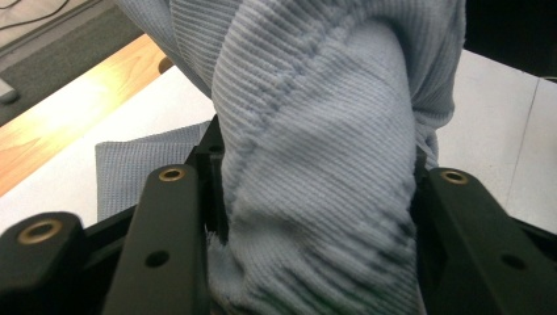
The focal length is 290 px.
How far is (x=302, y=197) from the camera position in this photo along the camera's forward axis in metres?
0.068

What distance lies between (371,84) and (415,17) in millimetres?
23

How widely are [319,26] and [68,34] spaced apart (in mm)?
1833

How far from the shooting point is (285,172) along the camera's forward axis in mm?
71

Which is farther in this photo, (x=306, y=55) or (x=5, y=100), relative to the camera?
(x=5, y=100)

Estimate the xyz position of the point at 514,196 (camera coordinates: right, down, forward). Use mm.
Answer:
(236, 39, 283)

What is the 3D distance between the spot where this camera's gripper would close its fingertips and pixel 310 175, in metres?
0.039

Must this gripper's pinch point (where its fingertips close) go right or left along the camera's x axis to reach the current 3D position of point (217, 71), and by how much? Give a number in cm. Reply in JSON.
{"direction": "left", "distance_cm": 2.1}

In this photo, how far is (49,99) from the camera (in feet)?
1.134

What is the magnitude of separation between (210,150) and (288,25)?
0.141 feet

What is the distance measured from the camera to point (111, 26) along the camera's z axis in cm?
148.7

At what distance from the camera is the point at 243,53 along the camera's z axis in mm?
71

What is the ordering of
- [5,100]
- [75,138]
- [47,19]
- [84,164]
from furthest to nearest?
[47,19] → [5,100] → [75,138] → [84,164]

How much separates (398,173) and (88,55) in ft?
5.481

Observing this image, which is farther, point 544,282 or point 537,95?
point 537,95

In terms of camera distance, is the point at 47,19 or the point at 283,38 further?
the point at 47,19

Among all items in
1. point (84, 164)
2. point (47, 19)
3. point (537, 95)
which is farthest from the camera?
point (47, 19)

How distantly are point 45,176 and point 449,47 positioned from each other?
0.335 meters

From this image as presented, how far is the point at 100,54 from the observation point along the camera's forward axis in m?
1.368

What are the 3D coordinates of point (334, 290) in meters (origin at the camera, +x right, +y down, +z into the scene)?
(0.013, 0.032, 0.068)

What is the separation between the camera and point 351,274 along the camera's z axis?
67 millimetres

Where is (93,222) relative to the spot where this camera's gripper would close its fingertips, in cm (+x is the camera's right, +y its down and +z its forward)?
(-16.7, 6.2, 14.1)

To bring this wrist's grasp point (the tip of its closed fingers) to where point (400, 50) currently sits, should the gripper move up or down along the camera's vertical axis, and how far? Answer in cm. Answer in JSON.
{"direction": "up", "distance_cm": 2.5}

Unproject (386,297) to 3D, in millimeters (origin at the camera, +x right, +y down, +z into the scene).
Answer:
(27, 35, 70)

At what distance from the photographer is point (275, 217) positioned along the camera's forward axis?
0.070 m

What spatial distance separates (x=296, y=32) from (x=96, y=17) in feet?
6.220

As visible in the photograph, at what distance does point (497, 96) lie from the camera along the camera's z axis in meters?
0.352
